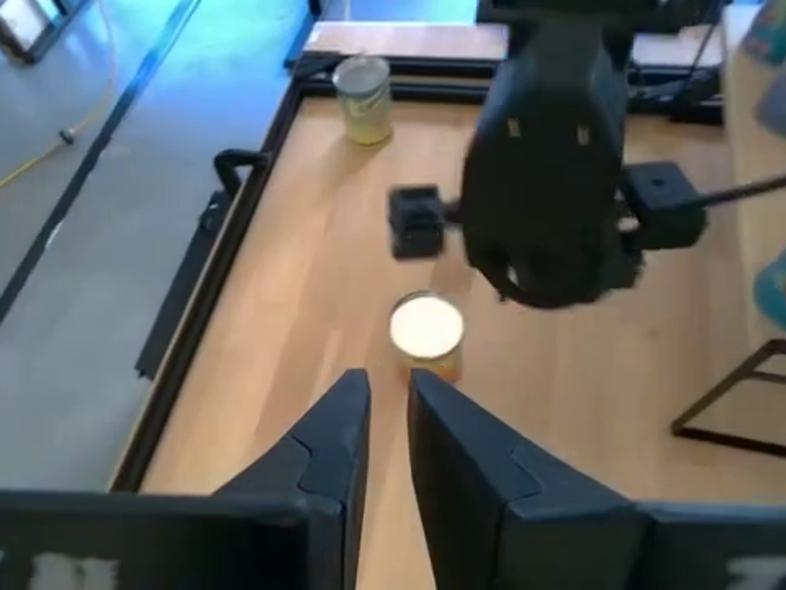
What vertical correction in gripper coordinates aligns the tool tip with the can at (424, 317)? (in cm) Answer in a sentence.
The up/down move of the end effector in its own frame that lines it up with the can at (424, 317) is 11.8 cm down.
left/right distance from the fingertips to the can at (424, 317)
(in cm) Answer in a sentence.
Compared with the fingertips, the can at (424, 317) sits off to the side by 6.6 cm right.
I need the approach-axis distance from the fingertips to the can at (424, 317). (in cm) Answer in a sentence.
Depth-wise, along the approach, the can at (424, 317) lies in front of the fingers by 34.1 cm.
